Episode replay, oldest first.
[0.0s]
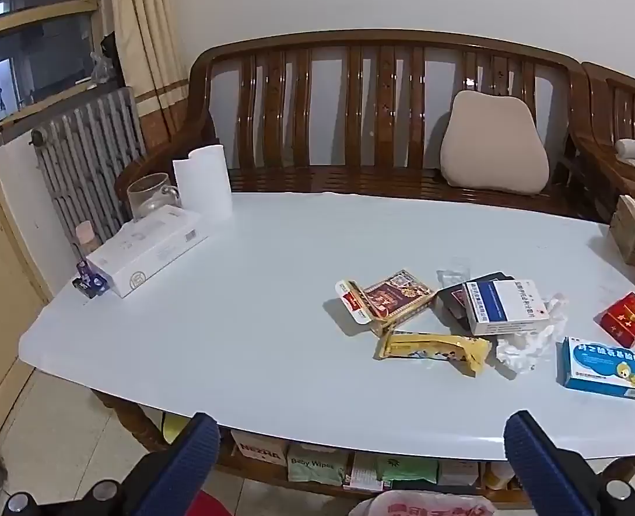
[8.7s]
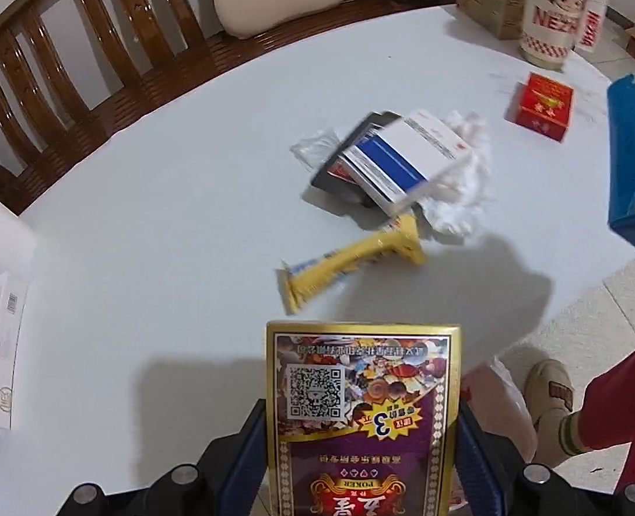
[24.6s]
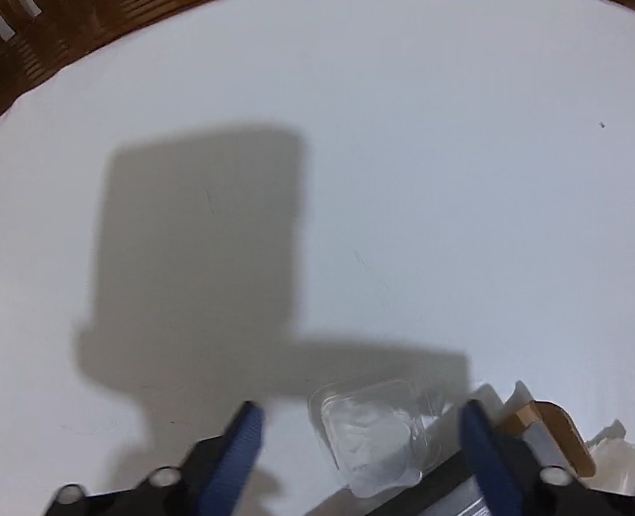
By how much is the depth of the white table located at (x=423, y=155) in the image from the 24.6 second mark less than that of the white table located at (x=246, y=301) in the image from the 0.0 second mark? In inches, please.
12.0 in.

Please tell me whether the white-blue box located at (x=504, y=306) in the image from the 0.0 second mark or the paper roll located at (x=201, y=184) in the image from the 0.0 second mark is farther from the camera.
The paper roll.

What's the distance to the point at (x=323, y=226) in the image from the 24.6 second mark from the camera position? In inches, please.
5.5 in.

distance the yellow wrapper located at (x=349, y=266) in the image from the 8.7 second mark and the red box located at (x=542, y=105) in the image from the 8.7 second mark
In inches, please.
10.6 in.

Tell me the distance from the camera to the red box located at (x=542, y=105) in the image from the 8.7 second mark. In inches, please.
11.6 in.

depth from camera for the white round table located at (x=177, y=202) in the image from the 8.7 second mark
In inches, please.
13.7 in.

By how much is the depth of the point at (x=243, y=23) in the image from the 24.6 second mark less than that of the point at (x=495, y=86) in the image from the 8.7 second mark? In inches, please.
7.1 in.

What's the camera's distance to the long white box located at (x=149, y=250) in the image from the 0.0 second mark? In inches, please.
19.8 in.

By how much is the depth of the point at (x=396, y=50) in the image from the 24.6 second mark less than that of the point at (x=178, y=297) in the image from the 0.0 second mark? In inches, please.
12.3 in.

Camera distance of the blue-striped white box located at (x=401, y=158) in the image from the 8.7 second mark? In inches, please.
10.0 in.

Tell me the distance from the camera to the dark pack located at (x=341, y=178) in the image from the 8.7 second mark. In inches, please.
11.1 in.

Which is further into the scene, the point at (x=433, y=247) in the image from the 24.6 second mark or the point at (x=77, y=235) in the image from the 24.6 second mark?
The point at (x=77, y=235) in the image from the 24.6 second mark.

